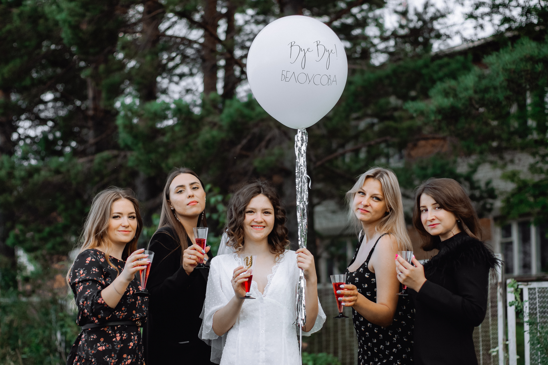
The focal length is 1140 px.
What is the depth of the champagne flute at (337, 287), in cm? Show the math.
Endpoints: (338, 274), (340, 318)
Physical size ≈ 16.8 cm
Size in pixels = √((340 - 338)² + (318 - 274)²) = 44 px
Depth = focal length · physical size / size in pixels = 1140 · 16.8 / 44 = 435.3 cm
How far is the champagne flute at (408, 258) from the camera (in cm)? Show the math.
Endpoints: (405, 250), (406, 295)
Physical size ≈ 17.0 cm
Size in pixels = √((406 - 405)² + (295 - 250)²) = 45 px
Depth = focal length · physical size / size in pixels = 1140 · 17.0 / 45 = 430.7 cm
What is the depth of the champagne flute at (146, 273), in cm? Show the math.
Endpoints: (148, 250), (139, 295)
Physical size ≈ 17.1 cm
Size in pixels = √((148 - 139)² + (295 - 250)²) = 46 px
Depth = focal length · physical size / size in pixels = 1140 · 17.1 / 46 = 423.8 cm
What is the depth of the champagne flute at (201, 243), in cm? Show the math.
Endpoints: (202, 227), (202, 264)
Physical size ≈ 15.0 cm
Size in pixels = 264 - 227 = 37 px
Depth = focal length · physical size / size in pixels = 1140 · 15.0 / 37 = 462.2 cm
